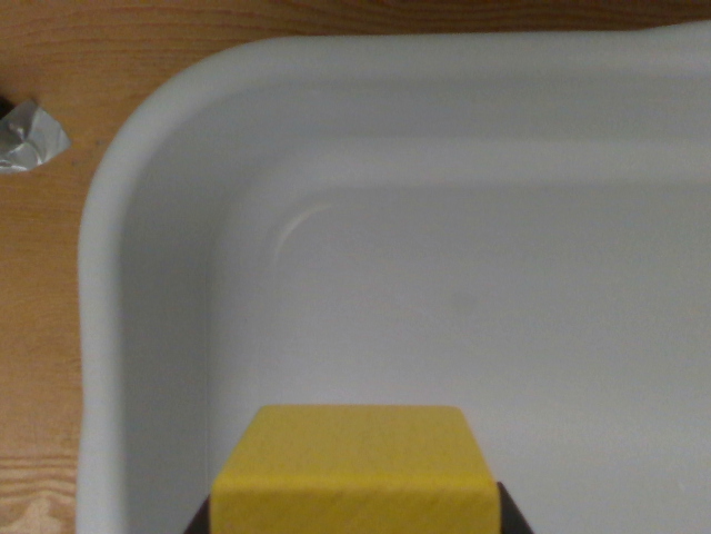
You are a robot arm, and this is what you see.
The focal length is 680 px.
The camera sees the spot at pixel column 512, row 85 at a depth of 27.7 cm.
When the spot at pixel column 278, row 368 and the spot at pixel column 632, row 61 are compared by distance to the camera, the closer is the spot at pixel column 632, row 61.
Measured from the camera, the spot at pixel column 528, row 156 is 37.5 cm away.
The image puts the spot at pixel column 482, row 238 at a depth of 38.0 cm.
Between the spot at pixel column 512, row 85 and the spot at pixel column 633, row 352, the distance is 18.5 cm.
